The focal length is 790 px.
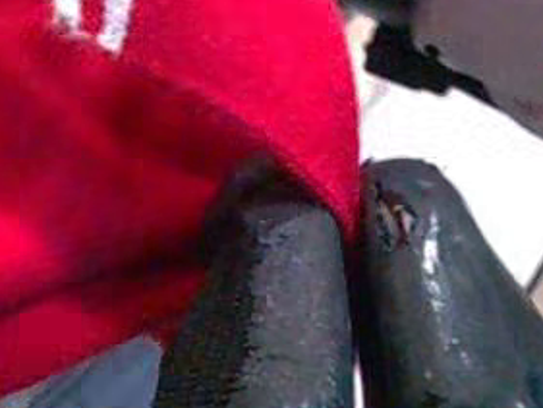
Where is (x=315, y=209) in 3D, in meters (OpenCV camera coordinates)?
(0.004, 0.001, 0.075)

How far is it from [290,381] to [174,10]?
0.108 ft

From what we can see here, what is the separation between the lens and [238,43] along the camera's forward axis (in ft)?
0.23

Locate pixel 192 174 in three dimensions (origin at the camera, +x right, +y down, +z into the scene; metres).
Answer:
(-0.010, -0.003, 0.095)

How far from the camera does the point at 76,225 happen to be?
3.81 inches

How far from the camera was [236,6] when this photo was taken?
0.07m

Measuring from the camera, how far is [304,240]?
7.1cm

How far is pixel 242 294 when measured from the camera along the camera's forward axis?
0.07 m

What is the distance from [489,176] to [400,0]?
0.27 m

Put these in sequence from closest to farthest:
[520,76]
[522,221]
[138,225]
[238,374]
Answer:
[238,374], [138,225], [520,76], [522,221]

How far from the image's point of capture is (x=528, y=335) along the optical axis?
64mm

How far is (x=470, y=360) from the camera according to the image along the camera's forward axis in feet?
0.20

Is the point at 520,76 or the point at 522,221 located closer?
the point at 520,76

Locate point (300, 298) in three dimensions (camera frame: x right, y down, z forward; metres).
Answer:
(0.002, 0.008, 0.066)

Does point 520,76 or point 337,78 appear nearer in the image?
point 337,78

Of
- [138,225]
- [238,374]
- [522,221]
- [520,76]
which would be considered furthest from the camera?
[522,221]

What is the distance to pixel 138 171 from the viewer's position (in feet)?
0.32

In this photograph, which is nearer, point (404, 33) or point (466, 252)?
point (466, 252)

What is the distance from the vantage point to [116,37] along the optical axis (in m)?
0.07

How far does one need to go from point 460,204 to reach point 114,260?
42mm

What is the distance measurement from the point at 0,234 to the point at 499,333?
60 mm
